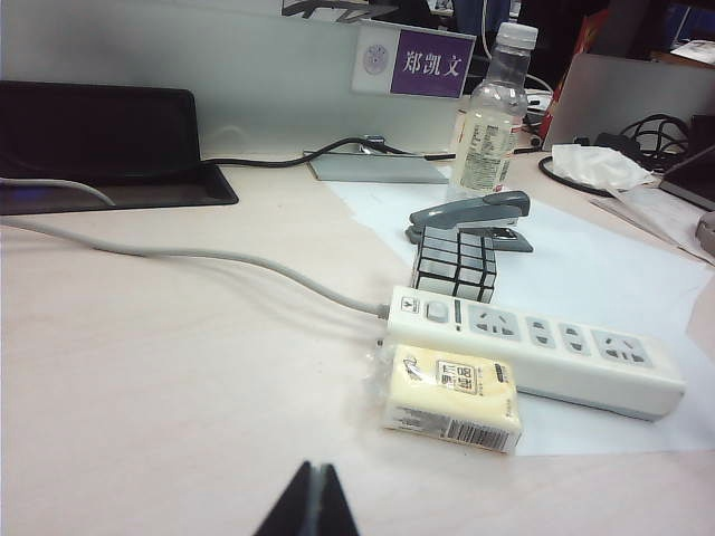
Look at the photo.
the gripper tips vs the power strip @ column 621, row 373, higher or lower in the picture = lower
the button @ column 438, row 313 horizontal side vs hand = right
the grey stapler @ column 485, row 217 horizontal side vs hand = right
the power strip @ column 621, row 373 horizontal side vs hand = right
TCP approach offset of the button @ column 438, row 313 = 22.7 centimeters
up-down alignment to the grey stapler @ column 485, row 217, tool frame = down: 12.3 centimeters
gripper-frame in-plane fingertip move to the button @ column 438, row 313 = right: 5.6 centimeters; down: 11.6 centimeters
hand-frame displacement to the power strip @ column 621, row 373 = right: 17.0 centimeters; down: 13.6 centimeters; forward: 18.9 centimeters
